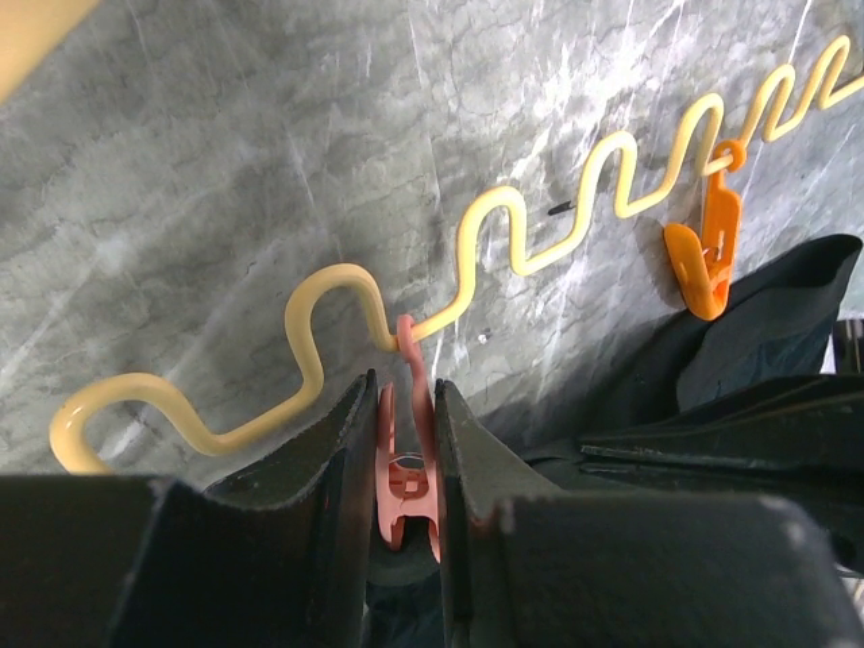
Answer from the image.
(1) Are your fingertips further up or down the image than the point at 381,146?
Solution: down
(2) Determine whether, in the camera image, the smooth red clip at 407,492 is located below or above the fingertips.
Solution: below
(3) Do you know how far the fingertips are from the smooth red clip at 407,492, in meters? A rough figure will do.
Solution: 0.03 metres
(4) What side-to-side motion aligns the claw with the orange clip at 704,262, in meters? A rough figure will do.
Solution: right: 0.12 metres
